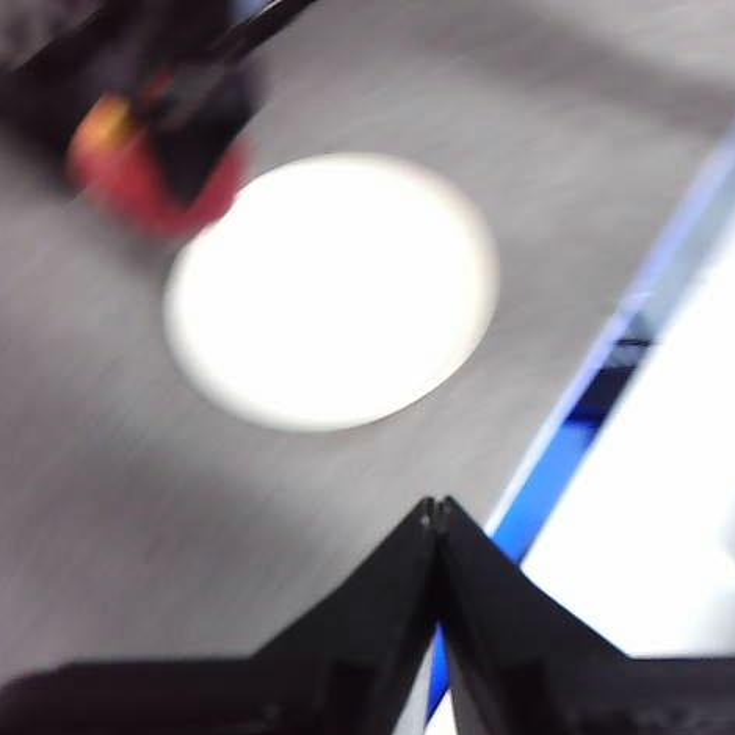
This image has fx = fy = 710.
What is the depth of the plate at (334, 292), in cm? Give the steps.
Physical span ≈ 23.1 cm
Edges: (219, 407), (448, 183)
Span in the image = sqrt((448 - 219)^2 + (407 - 183)^2) = 320 px
Depth = focal length * physical span / span in the image = 710 * 23.1 / 320 = 51.3 cm
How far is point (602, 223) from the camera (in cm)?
51.5
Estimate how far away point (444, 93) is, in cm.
56.9
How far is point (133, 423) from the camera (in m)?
0.435
